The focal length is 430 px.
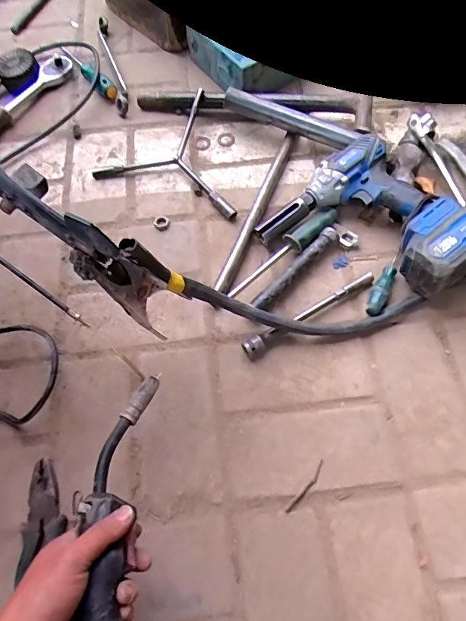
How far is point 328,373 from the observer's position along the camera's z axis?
53.6 centimetres

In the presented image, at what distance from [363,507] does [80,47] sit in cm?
86.9

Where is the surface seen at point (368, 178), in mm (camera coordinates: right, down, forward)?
(187, -182, 598)

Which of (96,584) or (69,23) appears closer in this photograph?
(96,584)

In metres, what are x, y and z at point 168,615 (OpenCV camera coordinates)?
(-0.065, 0.309, 0.440)

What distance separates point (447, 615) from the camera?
437 mm

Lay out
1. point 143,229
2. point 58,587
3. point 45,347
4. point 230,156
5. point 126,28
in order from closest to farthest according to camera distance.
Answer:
point 58,587 < point 45,347 < point 143,229 < point 230,156 < point 126,28

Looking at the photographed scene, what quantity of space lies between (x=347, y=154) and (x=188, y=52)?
38.6cm

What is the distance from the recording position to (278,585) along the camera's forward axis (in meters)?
0.45

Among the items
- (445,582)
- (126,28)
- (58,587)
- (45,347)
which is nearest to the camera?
(58,587)

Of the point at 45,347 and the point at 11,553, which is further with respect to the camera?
the point at 45,347

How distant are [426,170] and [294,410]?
436 millimetres

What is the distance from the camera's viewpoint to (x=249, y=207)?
65.2 centimetres

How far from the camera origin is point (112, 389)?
53.5cm

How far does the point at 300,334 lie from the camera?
0.55m

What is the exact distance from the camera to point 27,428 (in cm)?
51.6

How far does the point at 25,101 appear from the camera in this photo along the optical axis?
72.4cm

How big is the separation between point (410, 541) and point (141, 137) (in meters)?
0.68

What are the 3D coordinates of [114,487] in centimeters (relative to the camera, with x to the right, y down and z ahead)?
(-13.4, 19.9, 48.8)

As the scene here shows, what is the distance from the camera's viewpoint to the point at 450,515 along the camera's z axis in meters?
0.47

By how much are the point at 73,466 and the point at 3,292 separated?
26.4 cm

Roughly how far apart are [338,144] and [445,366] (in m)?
0.35
